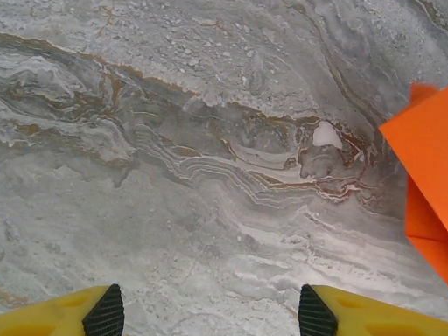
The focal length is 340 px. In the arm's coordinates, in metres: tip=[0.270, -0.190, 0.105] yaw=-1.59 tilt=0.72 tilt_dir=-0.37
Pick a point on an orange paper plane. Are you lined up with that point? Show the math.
Orange paper plane: at (434, 136)
Where the gripper would land, going straight down: (160, 280)
Offset right in the image ≈ 0.122 m
Offset up in the image ≈ 0.068 m
Image right, in the arm's axes = (cos(yaw), sin(yaw)) = (cos(-1.59), sin(-1.59)) = (-0.019, -1.000)
Image up, in the arm's axes = (-sin(yaw), cos(yaw)) = (1.000, -0.019)
Move = offset right × image right + offset up × image up = 0.122 × (-0.019, -1.000) + 0.068 × (1.000, -0.019) = (0.066, -0.123) m
Goal = tip + move = (0.270, -0.190) + (0.066, -0.123) = (0.336, -0.313) m
Distance to move = √(0.066² + (-0.123)²) = 0.140 m
Lined up (within 0.02 m)? 0.140 ≥ 0.02, so no
